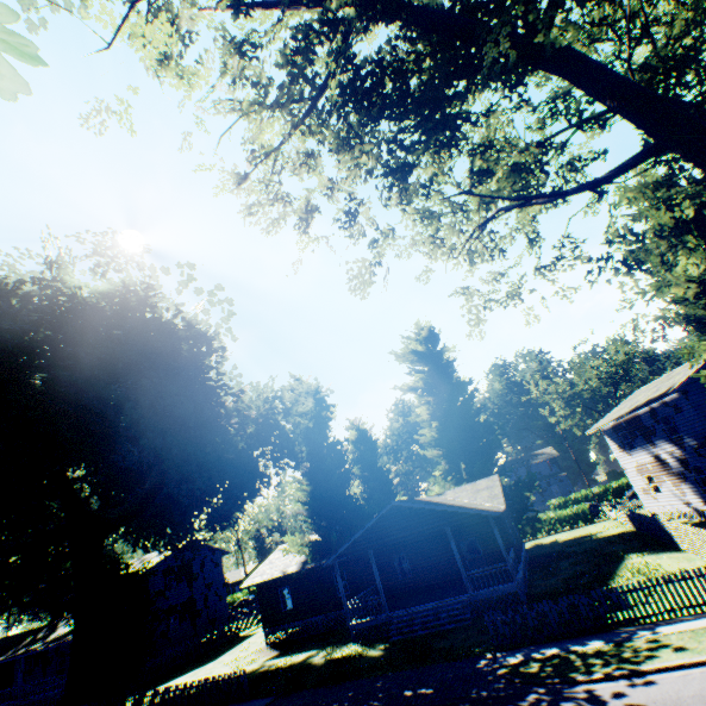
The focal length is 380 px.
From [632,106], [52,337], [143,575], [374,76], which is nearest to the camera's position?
[632,106]

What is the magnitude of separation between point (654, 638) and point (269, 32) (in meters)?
18.7

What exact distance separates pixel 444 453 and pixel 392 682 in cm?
2555

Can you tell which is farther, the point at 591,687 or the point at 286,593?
the point at 286,593

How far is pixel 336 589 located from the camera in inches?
1073

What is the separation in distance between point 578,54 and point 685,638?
15.4 metres

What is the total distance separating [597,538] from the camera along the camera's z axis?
1200 inches

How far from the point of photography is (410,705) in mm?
12339

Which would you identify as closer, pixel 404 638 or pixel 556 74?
pixel 556 74

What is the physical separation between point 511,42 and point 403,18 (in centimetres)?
157

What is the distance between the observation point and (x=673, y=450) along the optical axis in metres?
26.6

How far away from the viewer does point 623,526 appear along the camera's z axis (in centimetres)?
3208

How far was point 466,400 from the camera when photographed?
39.1 m

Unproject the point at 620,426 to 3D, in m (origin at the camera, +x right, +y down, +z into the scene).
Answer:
(21.89, 6.12, 31.17)

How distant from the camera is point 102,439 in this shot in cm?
2117

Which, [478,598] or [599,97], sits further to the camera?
[478,598]

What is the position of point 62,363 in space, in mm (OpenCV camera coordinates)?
(-18066, 719, 23539)

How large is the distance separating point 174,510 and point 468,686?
2311 centimetres

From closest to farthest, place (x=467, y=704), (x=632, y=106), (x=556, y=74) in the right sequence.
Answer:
(x=632, y=106) → (x=556, y=74) → (x=467, y=704)

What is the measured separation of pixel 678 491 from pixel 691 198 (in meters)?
29.9

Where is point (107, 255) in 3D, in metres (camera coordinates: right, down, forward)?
(-16.50, -6.49, 25.66)

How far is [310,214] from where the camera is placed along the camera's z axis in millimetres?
10657

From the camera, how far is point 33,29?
7.18 metres
